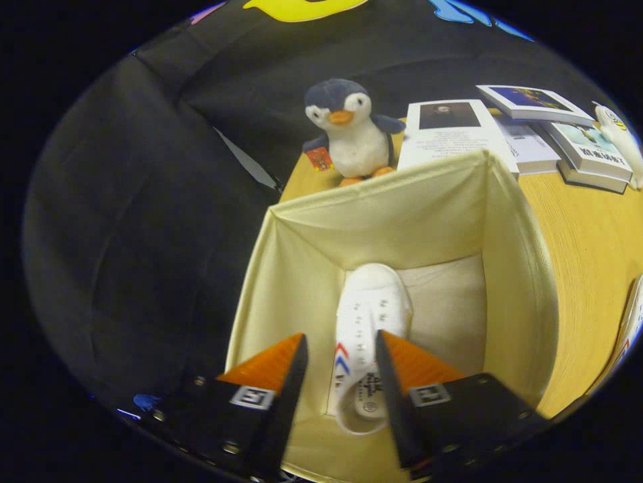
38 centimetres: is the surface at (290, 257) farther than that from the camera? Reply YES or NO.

NO

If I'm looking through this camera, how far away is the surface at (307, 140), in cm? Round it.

74 centimetres

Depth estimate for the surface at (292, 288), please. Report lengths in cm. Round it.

23 centimetres

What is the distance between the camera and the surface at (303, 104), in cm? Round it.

58 centimetres

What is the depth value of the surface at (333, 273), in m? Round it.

0.30 metres

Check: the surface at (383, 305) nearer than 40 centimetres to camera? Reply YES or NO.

YES

